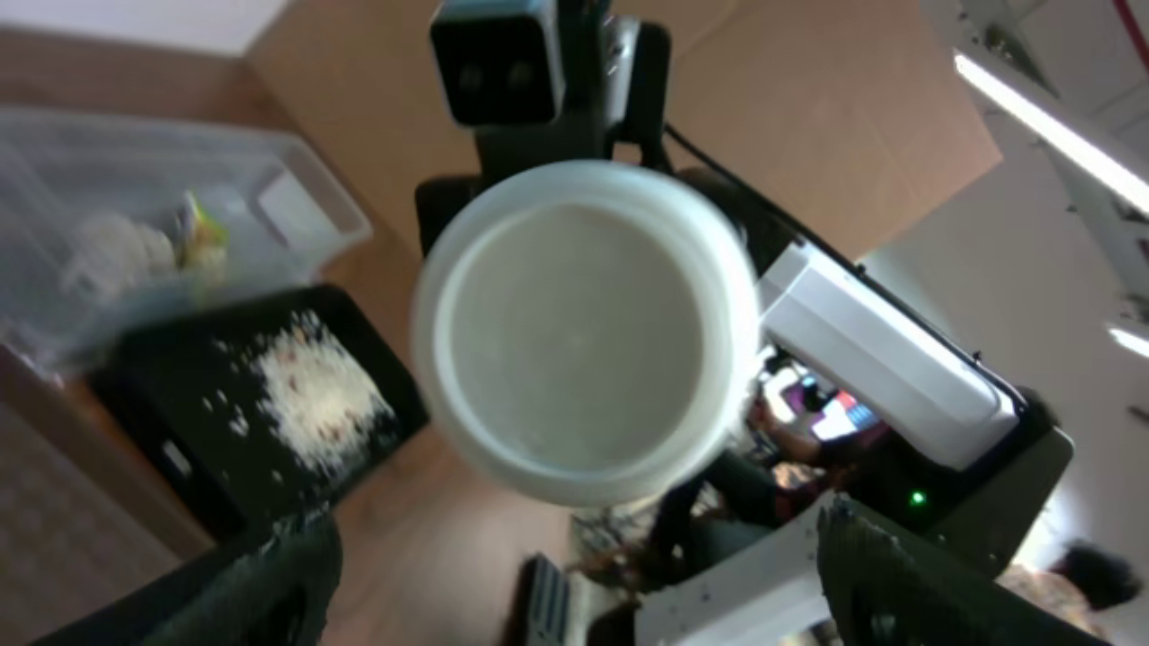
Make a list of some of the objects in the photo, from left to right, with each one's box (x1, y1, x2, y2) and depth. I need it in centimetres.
clear plastic container: [0, 109, 372, 371]; 64.1 cm
brown cardboard panel: [0, 29, 296, 131]; 52.9 cm
brown cardboard panel: [0, 348, 212, 565]; 37.1 cm
black tray: [92, 285, 427, 540]; 44.5 cm
brown cardboard panel: [250, 0, 1000, 257]; 82.0 cm
white granule pile: [253, 312, 393, 474]; 56.0 cm

